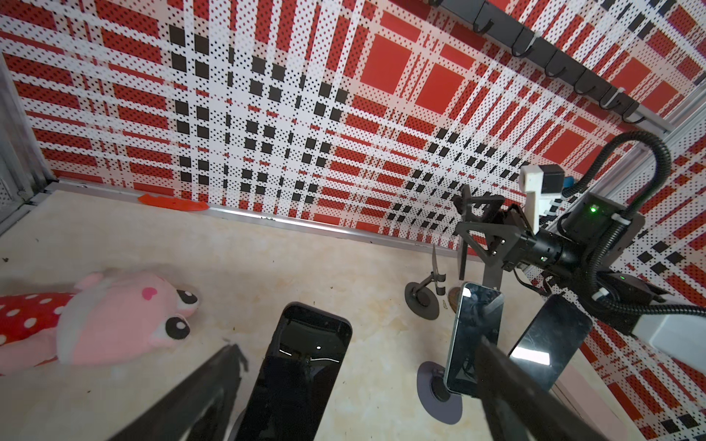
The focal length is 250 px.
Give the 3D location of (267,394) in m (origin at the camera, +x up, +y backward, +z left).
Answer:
(-0.154, -0.231, 0.084)

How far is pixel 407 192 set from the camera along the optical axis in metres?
0.627

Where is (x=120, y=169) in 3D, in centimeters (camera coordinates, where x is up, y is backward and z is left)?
(8.4, -46.6, 44.7)

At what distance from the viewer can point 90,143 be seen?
1.396 ft

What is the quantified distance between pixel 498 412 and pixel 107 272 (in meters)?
0.488

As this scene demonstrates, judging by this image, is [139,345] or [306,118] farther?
[306,118]

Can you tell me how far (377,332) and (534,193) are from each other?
0.324 m

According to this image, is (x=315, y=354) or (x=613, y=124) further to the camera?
(x=613, y=124)

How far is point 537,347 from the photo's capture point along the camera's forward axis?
42.4cm

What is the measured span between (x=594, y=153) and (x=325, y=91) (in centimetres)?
66.5

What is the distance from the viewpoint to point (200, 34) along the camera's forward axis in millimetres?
360

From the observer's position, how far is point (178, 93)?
1.326 feet

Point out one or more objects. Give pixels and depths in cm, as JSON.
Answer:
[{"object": "pink plush toy", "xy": [115, 325], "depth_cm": 25.0}]

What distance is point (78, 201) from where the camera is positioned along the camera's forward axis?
0.413m

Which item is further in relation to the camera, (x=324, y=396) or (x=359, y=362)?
(x=359, y=362)

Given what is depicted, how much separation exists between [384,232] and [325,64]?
0.425m

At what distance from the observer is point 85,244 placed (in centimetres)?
36.9

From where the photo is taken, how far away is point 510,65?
453mm
